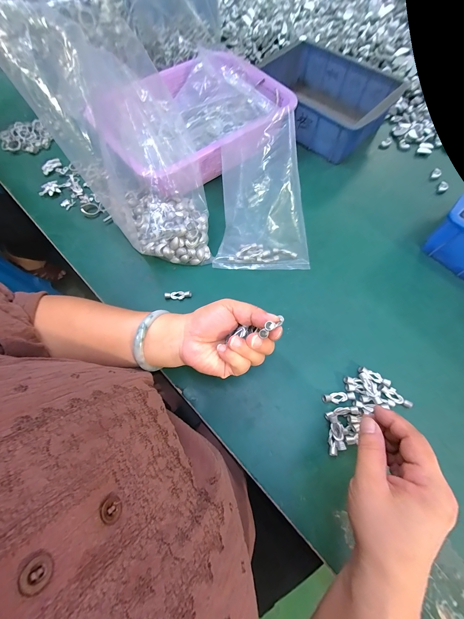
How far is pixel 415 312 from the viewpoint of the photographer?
33.4 cm

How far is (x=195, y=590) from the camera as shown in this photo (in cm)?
13.5

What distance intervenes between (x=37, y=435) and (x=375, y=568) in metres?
0.238

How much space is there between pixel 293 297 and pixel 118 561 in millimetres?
306

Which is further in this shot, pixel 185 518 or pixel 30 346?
pixel 30 346

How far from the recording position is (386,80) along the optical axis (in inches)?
17.33

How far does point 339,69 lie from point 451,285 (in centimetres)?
47.0

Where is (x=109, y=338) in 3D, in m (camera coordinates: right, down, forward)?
(-0.126, 0.030, 0.243)

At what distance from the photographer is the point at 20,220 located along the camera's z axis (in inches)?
26.70

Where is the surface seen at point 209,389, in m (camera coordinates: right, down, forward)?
(-0.029, 0.101, 0.299)

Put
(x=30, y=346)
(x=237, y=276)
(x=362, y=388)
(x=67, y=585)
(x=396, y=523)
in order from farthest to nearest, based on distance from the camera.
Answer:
1. (x=237, y=276)
2. (x=362, y=388)
3. (x=30, y=346)
4. (x=396, y=523)
5. (x=67, y=585)

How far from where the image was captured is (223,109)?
16.42 inches

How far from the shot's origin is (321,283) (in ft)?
1.162

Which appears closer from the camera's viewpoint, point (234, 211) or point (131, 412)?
point (131, 412)

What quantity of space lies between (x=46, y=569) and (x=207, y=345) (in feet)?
0.547

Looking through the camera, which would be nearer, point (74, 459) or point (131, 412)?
point (74, 459)

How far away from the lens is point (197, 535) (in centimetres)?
15.5

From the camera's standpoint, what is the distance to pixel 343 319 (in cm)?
33.6

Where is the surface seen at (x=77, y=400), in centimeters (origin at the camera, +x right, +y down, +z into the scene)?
(-10.8, 6.4, 16.5)

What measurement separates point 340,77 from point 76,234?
0.594 metres

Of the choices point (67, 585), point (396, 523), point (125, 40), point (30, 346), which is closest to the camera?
point (67, 585)

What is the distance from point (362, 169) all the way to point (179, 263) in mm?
395

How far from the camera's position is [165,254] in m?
0.341
